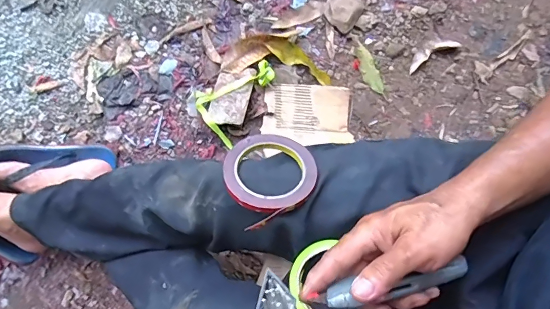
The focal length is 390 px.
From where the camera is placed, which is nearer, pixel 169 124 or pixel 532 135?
pixel 532 135

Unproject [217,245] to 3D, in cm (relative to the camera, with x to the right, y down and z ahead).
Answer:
(-7.4, 11.7, 49.3)

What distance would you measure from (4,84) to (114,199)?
17.75 inches

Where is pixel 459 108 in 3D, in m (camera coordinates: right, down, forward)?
(0.368, -0.091, 0.801)

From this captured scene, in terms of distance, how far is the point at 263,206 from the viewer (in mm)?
415

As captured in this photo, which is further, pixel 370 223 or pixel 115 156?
pixel 115 156

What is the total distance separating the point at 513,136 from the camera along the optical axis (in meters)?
0.34

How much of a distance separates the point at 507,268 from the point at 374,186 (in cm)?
13.9

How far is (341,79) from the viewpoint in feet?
2.63

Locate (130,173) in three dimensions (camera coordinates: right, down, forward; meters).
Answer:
(-0.205, 0.026, 0.538)

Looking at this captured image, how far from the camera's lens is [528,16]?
33.48 inches

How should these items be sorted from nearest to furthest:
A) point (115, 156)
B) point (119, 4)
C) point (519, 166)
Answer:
1. point (519, 166)
2. point (115, 156)
3. point (119, 4)

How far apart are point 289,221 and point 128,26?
591mm

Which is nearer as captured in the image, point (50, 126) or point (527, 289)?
point (527, 289)

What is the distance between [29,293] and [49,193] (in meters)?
0.25

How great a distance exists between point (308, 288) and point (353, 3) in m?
0.66

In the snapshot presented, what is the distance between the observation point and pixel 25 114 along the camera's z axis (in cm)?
75.0

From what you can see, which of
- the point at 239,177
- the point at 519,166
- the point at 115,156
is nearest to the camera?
the point at 519,166

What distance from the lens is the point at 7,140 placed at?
0.74 meters

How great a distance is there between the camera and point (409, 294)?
0.33 metres

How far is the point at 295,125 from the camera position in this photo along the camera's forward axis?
76.5cm

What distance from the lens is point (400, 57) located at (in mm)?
814

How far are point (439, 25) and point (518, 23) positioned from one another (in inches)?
6.47
